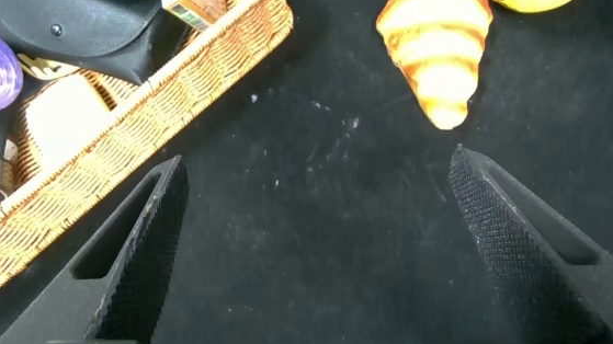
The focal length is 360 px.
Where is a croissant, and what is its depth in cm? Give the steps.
Position in the image: (434, 20)
Edges: (384, 39), (479, 60)
Apparent size = √((479 − 384)² + (60 − 39)²) = 97 px
Actual size ≈ 7.4 cm
Depth = focal length × actual size ÷ apparent size = 360 × 7.4 ÷ 97 = 27.5 cm
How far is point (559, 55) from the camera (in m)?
0.283
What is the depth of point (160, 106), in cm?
27.5
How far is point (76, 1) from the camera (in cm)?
28.3
